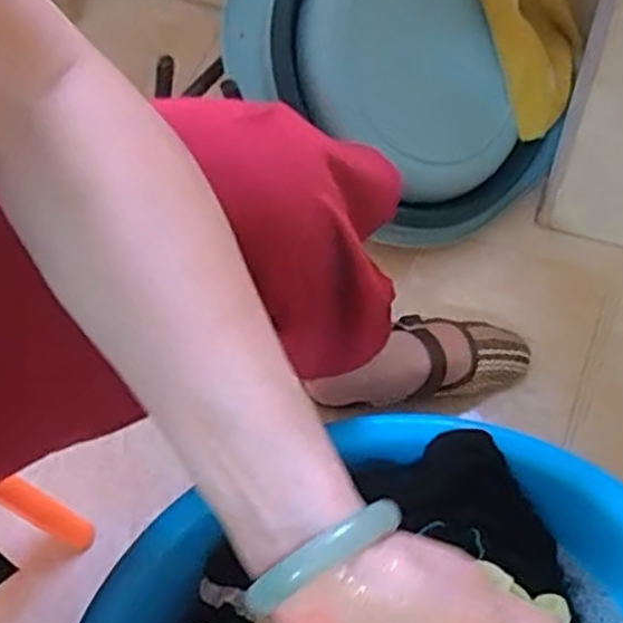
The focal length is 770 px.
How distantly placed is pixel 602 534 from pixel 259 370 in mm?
390

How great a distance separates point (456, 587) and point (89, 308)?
18.1cm

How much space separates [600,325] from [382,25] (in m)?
0.394

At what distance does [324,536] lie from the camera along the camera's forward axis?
270 millimetres

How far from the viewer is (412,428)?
1.996 feet

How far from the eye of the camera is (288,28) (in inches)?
33.76

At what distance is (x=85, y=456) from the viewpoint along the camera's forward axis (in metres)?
0.809

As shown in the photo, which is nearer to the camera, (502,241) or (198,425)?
(198,425)

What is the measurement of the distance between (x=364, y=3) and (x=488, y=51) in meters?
0.139

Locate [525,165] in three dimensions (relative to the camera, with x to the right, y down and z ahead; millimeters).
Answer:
(252, -165, 915)

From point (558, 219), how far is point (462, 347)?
0.232 metres

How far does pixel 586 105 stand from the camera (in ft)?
2.457

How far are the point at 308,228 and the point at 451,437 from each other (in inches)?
10.18

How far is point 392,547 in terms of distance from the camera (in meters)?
0.274

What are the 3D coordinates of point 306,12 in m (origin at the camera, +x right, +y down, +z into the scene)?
(-0.002, -0.302, 0.847)

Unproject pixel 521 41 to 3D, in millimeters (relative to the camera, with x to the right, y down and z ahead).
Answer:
(225, -278, 845)

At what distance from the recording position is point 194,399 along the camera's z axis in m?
0.292

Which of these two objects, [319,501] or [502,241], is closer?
[319,501]

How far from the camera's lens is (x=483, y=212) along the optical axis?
0.911m

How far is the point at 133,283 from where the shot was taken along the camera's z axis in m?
0.295
